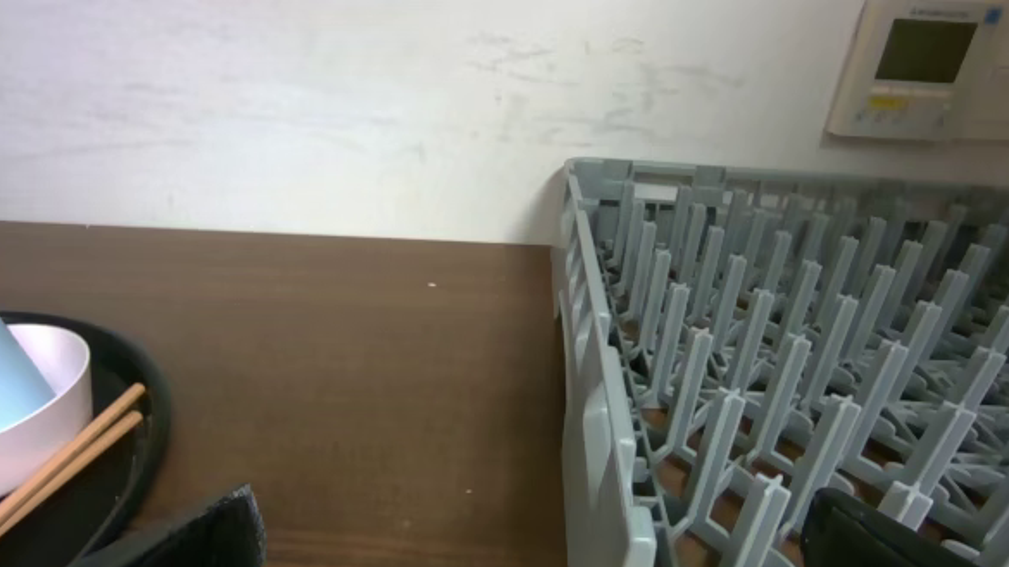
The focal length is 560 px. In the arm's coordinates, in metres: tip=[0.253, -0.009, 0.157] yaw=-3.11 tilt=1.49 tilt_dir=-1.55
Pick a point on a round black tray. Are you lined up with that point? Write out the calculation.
Round black tray: pixel (83, 516)
Where the gripper would land if lowered straight down: below the picture
Offset right in the picture ~ -0.216 m
Offset up in the picture ~ 0.128 m
Picture right, in the arm's axes = (cos(yaw), sin(yaw)) = (cos(-3.11), sin(-3.11)) = (-1.000, -0.032)
Picture up, in the arm's axes = (-sin(yaw), cos(yaw)) = (0.032, -1.000)
Move = offset right * picture right + offset up * picture up = -0.216 * (-1.000, -0.032) + 0.128 * (0.032, -1.000) = (0.220, -0.121) m
Goal = tip + move = (0.253, -0.009) + (0.220, -0.121) = (0.473, -0.130) m
Length of the move = sqrt(0.220**2 + (-0.121)**2) = 0.251 m
Lined up (within 0.02 m)? 0.251 >= 0.02, so no
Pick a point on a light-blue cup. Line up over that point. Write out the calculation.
Light-blue cup: pixel (14, 390)
Where the gripper would land if lowered straight down: below the picture
Offset right in the picture ~ -0.263 m
Offset up in the picture ~ 0.166 m
Picture right, in the arm's axes = (cos(yaw), sin(yaw)) = (cos(-3.11), sin(-3.11)) = (-1.000, -0.032)
Picture up, in the arm's axes = (-sin(yaw), cos(yaw)) = (0.032, -1.000)
Move = offset right * picture right + offset up * picture up = -0.263 * (-1.000, -0.032) + 0.166 * (0.032, -1.000) = (0.268, -0.158) m
Goal = tip + move = (0.253, -0.009) + (0.268, -0.158) = (0.521, -0.167) m
Length of the move = sqrt(0.268**2 + (-0.158)**2) = 0.311 m
Lined up to begin with (within 0.02 m)? 0.311 >= 0.02, so no
